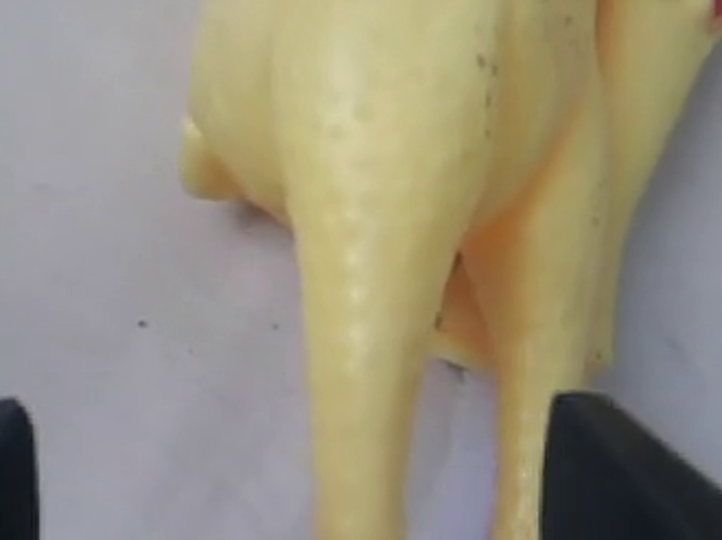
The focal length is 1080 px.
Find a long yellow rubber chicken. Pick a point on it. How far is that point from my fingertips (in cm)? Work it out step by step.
Where the fingertips would meet: at (286, 472), depth ~ 12.0 cm
Long yellow rubber chicken: at (410, 90), depth ~ 16.3 cm
Ahead = object depth - fingertip depth = 16.3 - 12.0 = 4.3 cm
Right of the fingertips ~ 1.8 cm
Down from the fingertips ~ -4.6 cm
Distance = sqrt(ahead**2 + right**2 + down**2) = sqrt(4.3**2 + 1.8**2 + (-4.6)**2) = 6.5 cm
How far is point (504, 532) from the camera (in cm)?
19.5
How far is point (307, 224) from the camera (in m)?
0.165
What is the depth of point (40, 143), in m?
0.238
